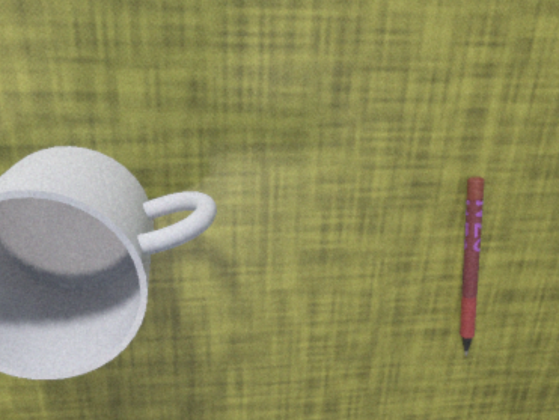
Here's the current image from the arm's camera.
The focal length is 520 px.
The picture puts the pen at (470, 259) at a depth of 341 mm.
As far as I can tell, the spot at pixel (270, 238) is 319 mm from the camera.
Along the camera's viewing axis, the spot at pixel (214, 340) is 334 mm out.
Going straight from the mug at (53, 264) to the pen at (470, 259) covers 259 mm.
The spot at pixel (516, 199) is farther from the camera than the spot at pixel (140, 145) by 56 mm.
